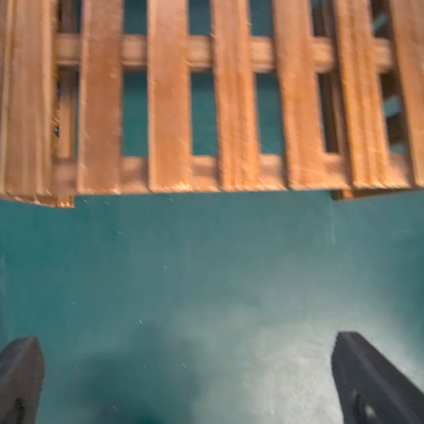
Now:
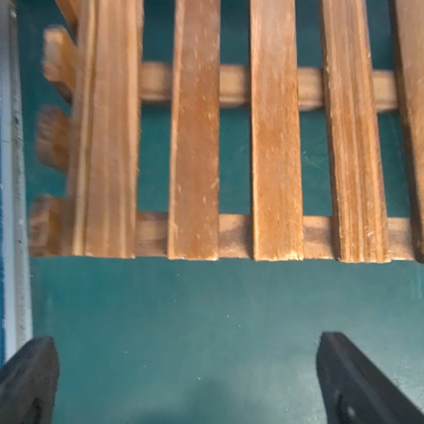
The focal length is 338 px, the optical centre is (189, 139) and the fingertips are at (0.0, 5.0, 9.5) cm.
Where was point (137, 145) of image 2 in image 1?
[51, 102]
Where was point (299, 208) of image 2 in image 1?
[188, 149]
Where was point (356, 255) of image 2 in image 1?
[233, 184]
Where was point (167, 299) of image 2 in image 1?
[108, 254]
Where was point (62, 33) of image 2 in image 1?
out of view
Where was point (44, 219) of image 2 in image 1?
out of view
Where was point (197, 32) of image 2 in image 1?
[102, 6]
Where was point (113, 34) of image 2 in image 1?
[29, 9]
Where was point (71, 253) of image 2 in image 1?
out of view
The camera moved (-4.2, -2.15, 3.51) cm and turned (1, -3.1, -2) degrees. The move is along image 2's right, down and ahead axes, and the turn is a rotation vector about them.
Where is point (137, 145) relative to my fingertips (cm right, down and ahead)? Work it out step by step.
Match in image 1: (51, 102)
Lens distortion: small
Corrected for the turn = (51, 102) rotated by (-1, 3.1, 2) degrees = (73, 104)
Shift in x = 73 - 137 = -64 px
Pixels from centre = 73 - 189 = -116 px
Depth = (focal length * move right - pixels from centre * move ahead) / shift = (338 * (-4.2) - (-116) * 3.51) / (-64) = (-1419.6 - (-407.16)) / (-64) = -1012.44 / (-64) = 15.8 cm
Right of the camera = (x - centre x) * depth / focal length = (137 - 189) * 15.8 / 338 = -2.4 cm
Down from the camera = (y - centre y) * depth / focal length = (145 - 139) * 15.8 / 338 = 0.3 cm
From the fingertips = (right, down, depth) - fingertips = (-2.4, 0.3, 15.8) - (0.0, 5.0, 9.5) = (-2.4, -4.7, 6.3) cm
Between the fingers? no
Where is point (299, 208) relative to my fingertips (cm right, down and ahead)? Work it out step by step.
Match in image 1: (188, 149)
Lens distortion: small
Corrected for the turn = (188, 149) rotated by (-1, 3.1, 2) degrees = (206, 155)
Shift in x = 206 - 299 = -93 px
Pixels from centre = 206 - 189 = 17 px
Depth = (focal length * move right - pixels from centre * move ahead) / shift = (338 * (-4.2) - 17 * 3.51) / (-93) = (-1419.6 - 59.67) / (-93) = -1479.27 / (-93) = 15.9 cm
Right of the camera: about 5.2 cm
Down from the camera: about 3.0 cm
From the fingertips = (right, down, depth) - fingertips = (5.2, 3.0, 15.9) - (0.0, 5.0, 9.5) = (5.2, -2.0, 6.4) cm
Between the fingers? no
